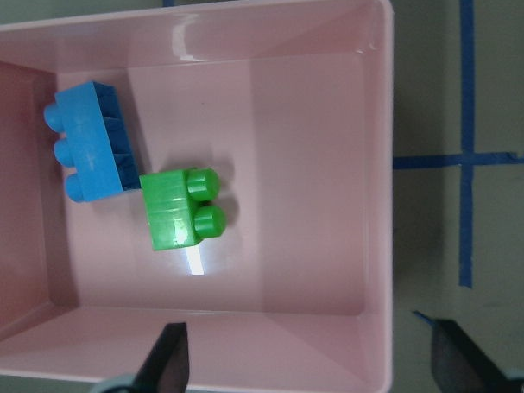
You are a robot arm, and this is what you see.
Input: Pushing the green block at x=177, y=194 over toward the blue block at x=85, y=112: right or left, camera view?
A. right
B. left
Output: B
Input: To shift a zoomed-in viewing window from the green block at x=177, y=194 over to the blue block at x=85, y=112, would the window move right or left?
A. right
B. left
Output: B
